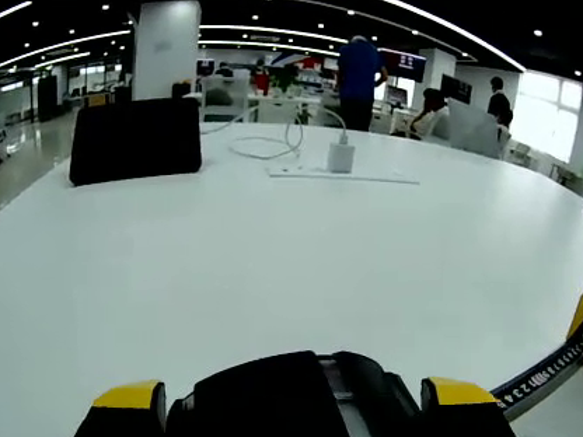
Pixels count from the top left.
Prompt: Looking at this photo, is the point at column 409, row 63 or the point at column 356, row 273 farther from where the picture was taken?
Response: point at column 409, row 63

Prompt: Calculate the distance from the point at column 122, row 195 to the point at column 145, row 321. In inches, please. Leave out the unit.
Response: 9.9

Prompt: I'd like to know the distance between the point at column 409, row 63 and the point at column 381, row 230. In inches, please. Leave out the unit.
Response: 152.5

Prompt: What distance is the point at column 145, row 321 from the camera at, in inches? Leave out the unit.
Response: 7.1

Prompt: Let me know the depth of the point at column 381, row 230. In inches, please. Leave out the unit.
Response: 13.4

Prompt: From the viewpoint of this shot, is the point at column 122, row 195 under 7 inches away? Yes or no?
Response: no

Prompt: The point at column 302, row 56 — depth, in inches? Leave out the unit.
Response: 212.5

Prompt: How much distance lies between the point at column 302, row 56 and the point at column 356, row 273, point to point, in inches? Leave out the unit.
Response: 240.9

